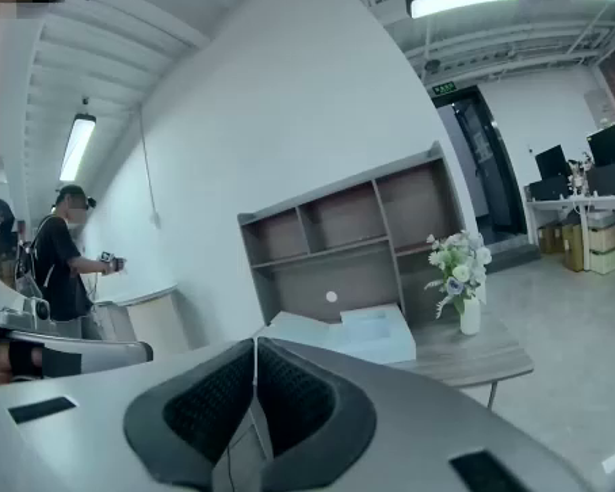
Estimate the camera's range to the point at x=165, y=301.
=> Close to 1.080 m.
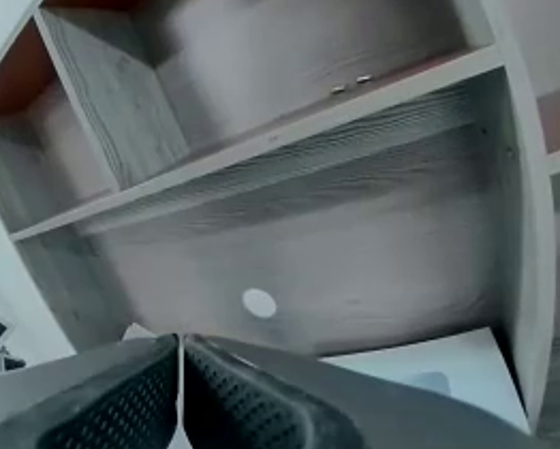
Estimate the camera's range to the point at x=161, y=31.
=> Close to 0.319 m.
